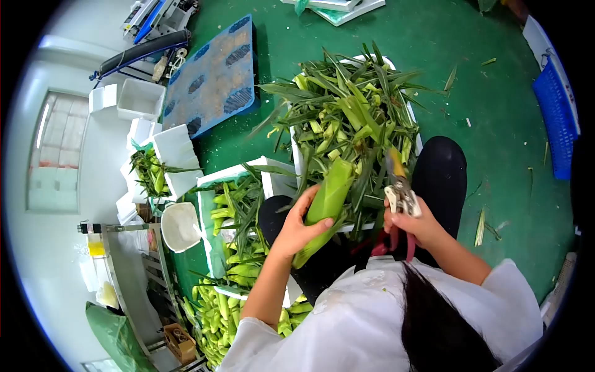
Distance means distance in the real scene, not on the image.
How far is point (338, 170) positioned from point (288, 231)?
0.496ft

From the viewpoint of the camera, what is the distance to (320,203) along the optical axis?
1.088 ft

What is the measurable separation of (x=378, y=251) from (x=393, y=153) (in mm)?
436

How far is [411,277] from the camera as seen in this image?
19.0cm

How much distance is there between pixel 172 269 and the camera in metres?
1.626

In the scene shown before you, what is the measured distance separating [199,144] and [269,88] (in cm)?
102.6

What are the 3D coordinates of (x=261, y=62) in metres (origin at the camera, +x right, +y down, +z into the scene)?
(-0.237, -0.855, 1.142)

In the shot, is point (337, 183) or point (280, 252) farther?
point (280, 252)

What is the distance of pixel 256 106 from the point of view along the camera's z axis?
1.146 meters

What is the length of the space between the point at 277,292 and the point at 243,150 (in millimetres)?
975

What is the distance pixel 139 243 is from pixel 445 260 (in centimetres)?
238.9

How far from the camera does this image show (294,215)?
1.182 ft

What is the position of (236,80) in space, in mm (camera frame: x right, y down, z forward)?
(-373, -655, 1051)

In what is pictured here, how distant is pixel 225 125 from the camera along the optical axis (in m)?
1.269

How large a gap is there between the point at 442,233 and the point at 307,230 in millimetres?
248

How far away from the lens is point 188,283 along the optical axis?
149.8 cm

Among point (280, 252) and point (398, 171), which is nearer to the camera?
point (398, 171)

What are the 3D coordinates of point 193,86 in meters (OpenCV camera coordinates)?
(-0.860, -0.818, 1.303)

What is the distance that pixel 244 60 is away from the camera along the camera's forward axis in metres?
1.033

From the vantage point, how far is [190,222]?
1.419 m
